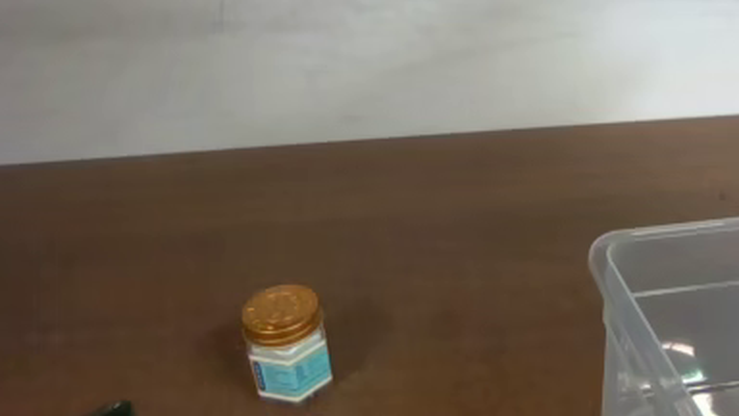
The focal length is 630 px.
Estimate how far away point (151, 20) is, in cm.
55.5
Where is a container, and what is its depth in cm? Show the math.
Position in the image: (281, 314)
Edge pixels: (277, 286), (294, 402)
Apparent span = sqrt((294 - 277)^2 + (402 - 286)^2) = 117 px
Real span: about 6.0 cm
Depth = focal length * real span / apparent span = 630 * 6.0 / 117 = 32.3 cm
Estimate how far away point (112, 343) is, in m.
0.371
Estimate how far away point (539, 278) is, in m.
0.415
